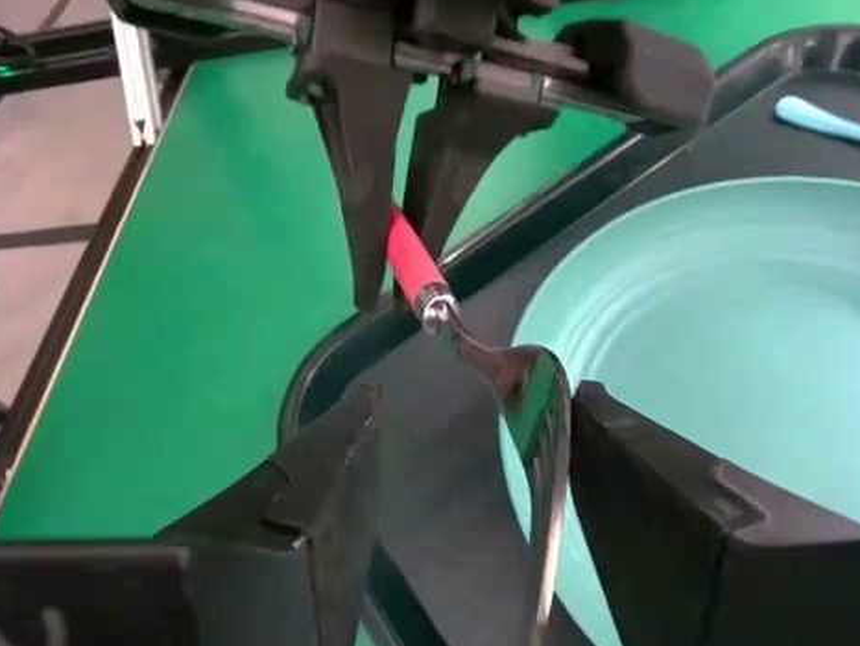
Query: To centre the plate seen at (788, 309) in a zoomed-in view, which direction should the view window pan, left or right?
Result: Right.
Query: If the robot shifts sideways to the camera's right, does it go toward or away from the plate seen at (788, 309)?
Result: Toward.
